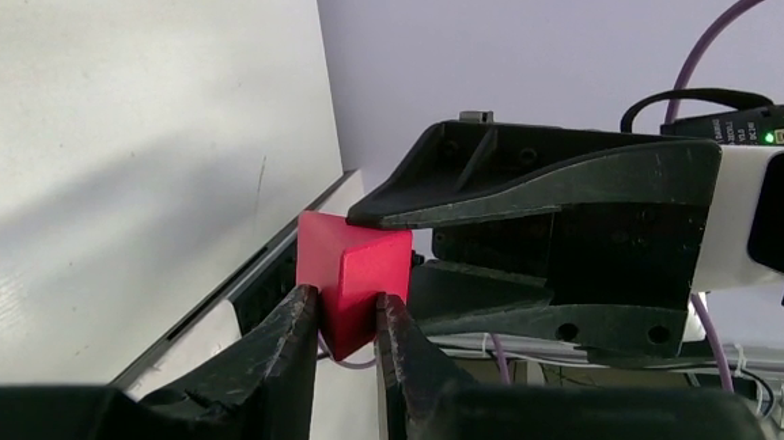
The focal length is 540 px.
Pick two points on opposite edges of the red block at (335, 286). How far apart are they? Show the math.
True size ≈ 3.2 cm
Edges: (296, 283), (407, 292)
Size in pixels = √((407 - 296)² + (292 - 283)²) = 111 px
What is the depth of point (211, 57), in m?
0.474
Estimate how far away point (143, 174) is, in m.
0.394
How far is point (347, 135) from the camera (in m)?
0.799
